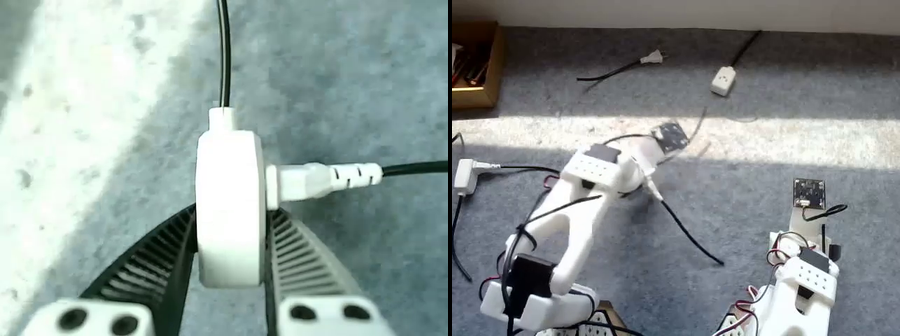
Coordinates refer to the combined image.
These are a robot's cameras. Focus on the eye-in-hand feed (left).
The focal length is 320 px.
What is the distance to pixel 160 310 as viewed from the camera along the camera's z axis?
8.0cm

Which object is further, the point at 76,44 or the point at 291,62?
the point at 76,44

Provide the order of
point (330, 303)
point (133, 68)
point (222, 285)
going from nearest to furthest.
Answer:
point (330, 303), point (222, 285), point (133, 68)

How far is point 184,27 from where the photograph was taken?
0.462ft

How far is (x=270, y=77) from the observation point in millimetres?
138

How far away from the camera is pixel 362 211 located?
144mm

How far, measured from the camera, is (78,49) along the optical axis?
0.508ft

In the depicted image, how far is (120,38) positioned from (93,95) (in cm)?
3.1

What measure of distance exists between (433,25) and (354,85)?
35mm

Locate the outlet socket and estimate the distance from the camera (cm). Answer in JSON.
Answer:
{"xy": [230, 203], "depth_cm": 10.3}

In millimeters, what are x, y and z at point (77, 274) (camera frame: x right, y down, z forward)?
(-87, 63, 190)

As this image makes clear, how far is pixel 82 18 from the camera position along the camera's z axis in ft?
0.493

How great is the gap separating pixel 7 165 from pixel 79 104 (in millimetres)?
63

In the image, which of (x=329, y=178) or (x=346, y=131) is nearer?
(x=329, y=178)

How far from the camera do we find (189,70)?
145 millimetres

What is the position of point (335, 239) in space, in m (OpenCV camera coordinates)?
(0.053, 0.034, 0.150)

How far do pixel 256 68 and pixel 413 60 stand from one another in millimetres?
62

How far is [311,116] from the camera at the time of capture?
0.138m
